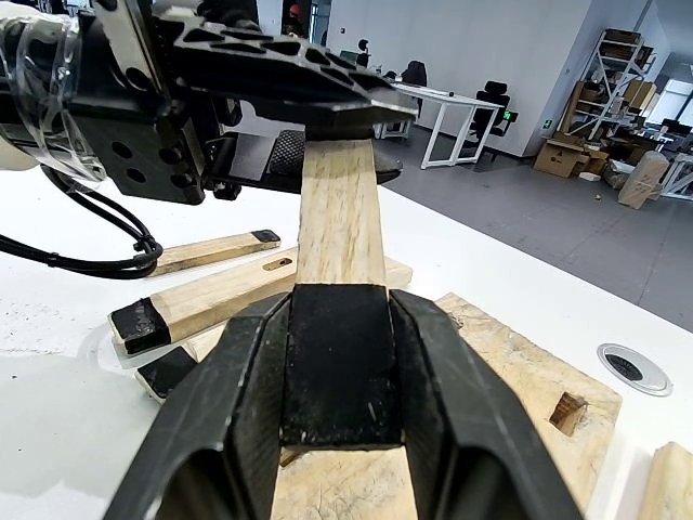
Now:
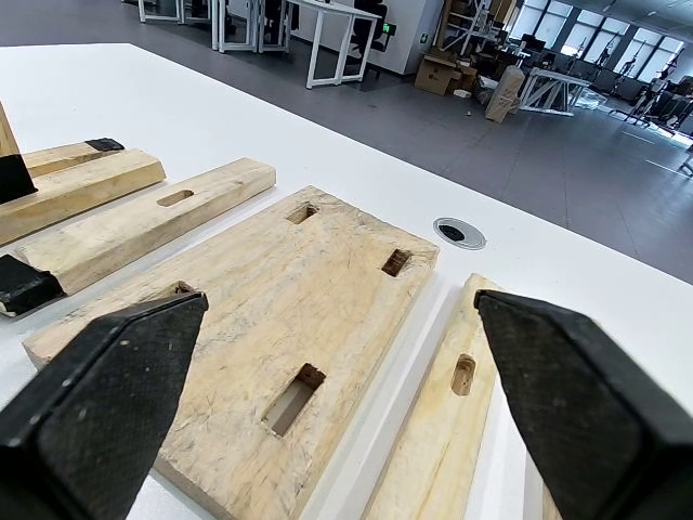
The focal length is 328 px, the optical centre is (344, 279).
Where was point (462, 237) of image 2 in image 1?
[640, 376]
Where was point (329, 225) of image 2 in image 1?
[478, 348]
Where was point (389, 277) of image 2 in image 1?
[562, 437]
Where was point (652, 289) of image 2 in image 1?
out of view
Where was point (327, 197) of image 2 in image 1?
[471, 309]
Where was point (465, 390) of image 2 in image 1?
out of view
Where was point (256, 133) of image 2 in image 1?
[390, 226]
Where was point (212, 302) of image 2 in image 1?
hidden
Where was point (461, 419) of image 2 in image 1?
out of view
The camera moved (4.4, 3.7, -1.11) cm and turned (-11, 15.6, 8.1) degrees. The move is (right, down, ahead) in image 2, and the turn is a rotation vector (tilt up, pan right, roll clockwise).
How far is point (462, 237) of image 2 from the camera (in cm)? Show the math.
Same point in image 1: (640, 376)
Lens distortion: small
Corrected for the turn = (640, 376) rotated by (11, -15.6, -8.1) degrees = (507, 271)
Disparity in x = 507 - 462 = 45 px
Pixels from centre = 507 - 344 = 163 px
Depth = (focal length * move right - pixels from centre * move ahead) / disparity = (328 * 4.4 - 163 * (-1.11)) / 45 = (1443.2 - (-180.93)) / 45 = 1624.13 / 45 = 36.1 cm
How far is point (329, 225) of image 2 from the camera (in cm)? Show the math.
Same point in image 1: (478, 348)
Lens distortion: small
Corrected for the turn = (478, 348) rotated by (11, -15.6, -8.1) degrees = (384, 270)
Disparity in x = 384 - 329 = 55 px
Pixels from centre = 384 - 344 = 40 px
Depth = (focal length * move right - pixels from centre * move ahead) / disparity = (328 * 4.4 - 40 * (-1.11)) / 55 = (1443.2 - (-44.4)) / 55 = 1487.6 / 55 = 27.0 cm
